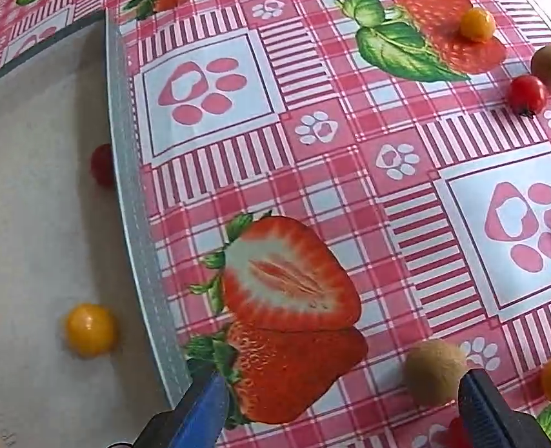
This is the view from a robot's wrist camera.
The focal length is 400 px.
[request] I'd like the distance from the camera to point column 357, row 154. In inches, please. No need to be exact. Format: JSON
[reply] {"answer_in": 7}
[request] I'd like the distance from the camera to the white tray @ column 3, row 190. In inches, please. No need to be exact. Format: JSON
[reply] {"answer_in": 8}
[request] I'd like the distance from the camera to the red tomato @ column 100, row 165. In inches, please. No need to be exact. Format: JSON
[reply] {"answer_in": 7}
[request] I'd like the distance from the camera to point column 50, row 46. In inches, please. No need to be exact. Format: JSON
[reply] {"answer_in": 8}
